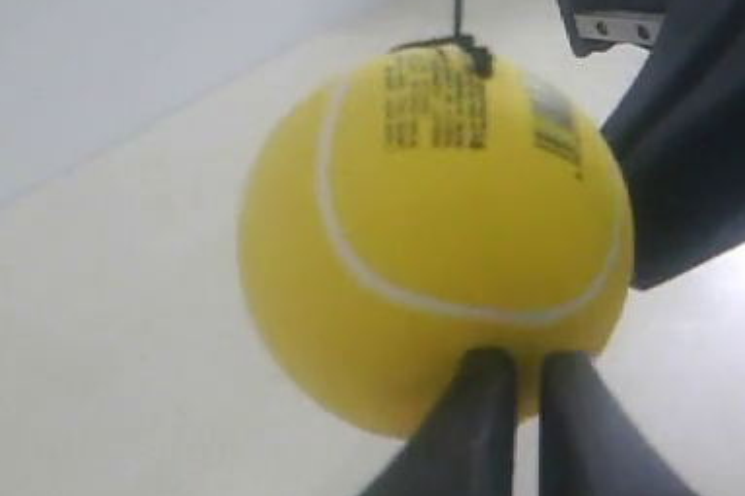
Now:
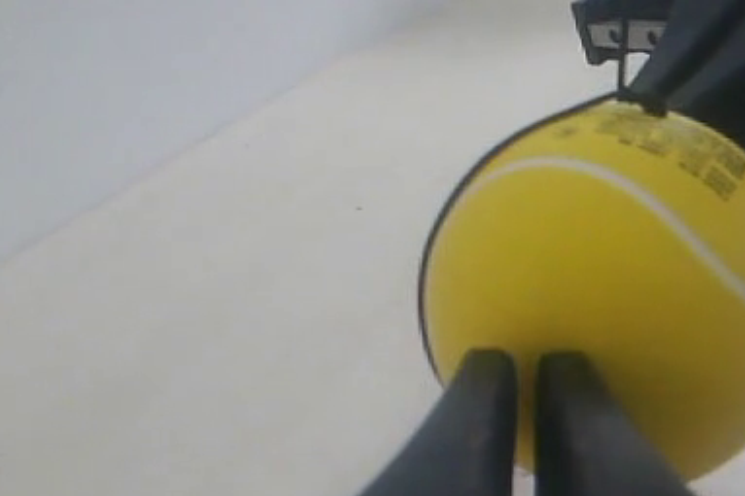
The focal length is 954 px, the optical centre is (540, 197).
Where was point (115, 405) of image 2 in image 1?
[58, 391]
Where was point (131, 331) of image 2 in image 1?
[78, 314]
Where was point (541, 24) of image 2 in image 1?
[522, 13]
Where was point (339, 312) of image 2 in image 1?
hidden
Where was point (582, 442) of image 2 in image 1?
on the gripper
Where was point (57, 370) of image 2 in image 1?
out of view
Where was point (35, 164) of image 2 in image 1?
out of view
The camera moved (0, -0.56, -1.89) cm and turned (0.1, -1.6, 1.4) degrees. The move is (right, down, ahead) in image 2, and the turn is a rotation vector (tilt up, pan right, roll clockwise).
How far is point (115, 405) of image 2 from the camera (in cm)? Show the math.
In image 1: (58, 391)
Lens distortion: small
Corrected for the turn = (58, 391) rotated by (-0.1, 1.6, -1.4) degrees = (96, 401)
Parallax in x = 96 - 115 = -19 px
Pixels from centre = 96 - 540 = -444 px
Depth = (focal length * move right - pixels from centre * move ahead) / parallax = (954 * 0 - (-444) * (-1.89)) / (-19) = (0 - 839.16) / (-19) = -839.16 / (-19) = 44.2 cm
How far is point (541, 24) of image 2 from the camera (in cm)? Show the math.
In image 1: (522, 13)
Lens distortion: small
Corrected for the turn = (522, 13) rotated by (-0.1, 1.6, -1.4) degrees = (544, 15)
Parallax in y = 15 - 24 = -9 px, too small to triangulate
Estimated depth: about 96.5 cm
